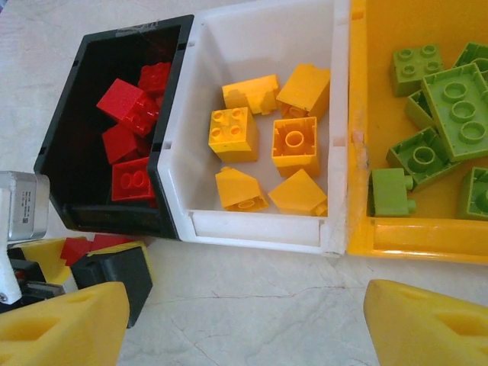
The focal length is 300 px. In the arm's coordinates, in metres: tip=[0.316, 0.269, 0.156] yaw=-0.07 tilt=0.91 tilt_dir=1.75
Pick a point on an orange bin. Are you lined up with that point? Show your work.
Orange bin: at (385, 27)
Going straight down, the gripper lands at: (303, 306)
Offset right in the image ~ 0.083 m
Offset up in the image ~ 0.187 m
Image right, in the arm's axes = (cos(yaw), sin(yaw)) = (cos(-0.07), sin(-0.07)) = (0.998, -0.070)
Image up, in the arm's axes = (-sin(yaw), cos(yaw)) = (0.070, 0.998)
Move = offset right * image right + offset up * image up = 0.083 * (0.998, -0.070) + 0.187 * (0.070, 0.998) = (0.096, 0.181) m
Target = tip + move = (0.316, 0.269) + (0.096, 0.181) = (0.412, 0.450) m
Distance to move = sqrt(0.096**2 + 0.181**2) = 0.205 m
Lined up (within 0.02 m)? 0.205 >= 0.02, so no
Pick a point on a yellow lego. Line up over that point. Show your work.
Yellow lego: at (295, 146)
Going straight down, the gripper lands at: (303, 306)
Offset right in the image ~ 0.010 m, after correcting for the viewing angle (in raw pixels, the point is left of the landing spot)
Offset up in the image ~ 0.104 m
Image right, in the arm's axes = (cos(yaw), sin(yaw)) = (cos(-0.07), sin(-0.07)) = (0.998, -0.070)
Image up, in the arm's axes = (-sin(yaw), cos(yaw)) = (0.070, 0.998)
Move = offset right * image right + offset up * image up = 0.010 * (0.998, -0.070) + 0.104 * (0.070, 0.998) = (0.017, 0.103) m
Target = tip + move = (0.316, 0.269) + (0.017, 0.103) = (0.333, 0.372) m
Distance to move = sqrt(0.017**2 + 0.103**2) = 0.104 m
Lined up to begin with (within 0.02 m)? 0.104 >= 0.02, so no
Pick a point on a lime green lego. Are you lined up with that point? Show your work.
Lime green lego: at (412, 64)
Going straight down, the gripper lands at: (303, 306)
Offset right in the image ~ 0.101 m
Offset up in the image ~ 0.169 m
Image right, in the arm's axes = (cos(yaw), sin(yaw)) = (cos(-0.07), sin(-0.07)) = (0.998, -0.070)
Image up, in the arm's axes = (-sin(yaw), cos(yaw)) = (0.070, 0.998)
Move = offset right * image right + offset up * image up = 0.101 * (0.998, -0.070) + 0.169 * (0.070, 0.998) = (0.113, 0.162) m
Target = tip + move = (0.316, 0.269) + (0.113, 0.162) = (0.429, 0.431) m
Distance to move = sqrt(0.113**2 + 0.162**2) = 0.198 m
Lined up (within 0.02 m)? 0.198 >= 0.02, so no
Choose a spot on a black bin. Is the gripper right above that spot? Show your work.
Black bin: at (72, 158)
Going straight down, the gripper lands at: (303, 306)
Offset right in the image ~ -0.183 m
Offset up in the image ~ 0.122 m
Image right, in the arm's axes = (cos(yaw), sin(yaw)) = (cos(-0.07), sin(-0.07)) = (0.998, -0.070)
Image up, in the arm's axes = (-sin(yaw), cos(yaw)) = (0.070, 0.998)
Move = offset right * image right + offset up * image up = -0.183 * (0.998, -0.070) + 0.122 * (0.070, 0.998) = (-0.174, 0.135) m
Target = tip + move = (0.316, 0.269) + (-0.174, 0.135) = (0.142, 0.404) m
Distance to move = sqrt((-0.174)**2 + 0.135**2) = 0.220 m
Lined up (within 0.02 m)? 0.220 >= 0.02, so no
